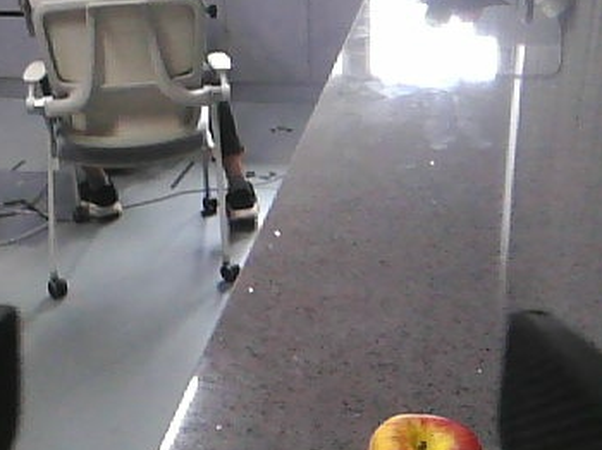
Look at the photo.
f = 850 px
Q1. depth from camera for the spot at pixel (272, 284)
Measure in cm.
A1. approx. 79.9 centimeters

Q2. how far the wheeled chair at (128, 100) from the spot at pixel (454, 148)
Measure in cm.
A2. approx. 136.2 centimeters

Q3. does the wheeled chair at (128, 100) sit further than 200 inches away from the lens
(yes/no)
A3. no

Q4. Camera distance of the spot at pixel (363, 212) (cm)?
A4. approx. 94.5 centimeters

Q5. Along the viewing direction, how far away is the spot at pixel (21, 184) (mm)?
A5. approx. 3331 millimeters

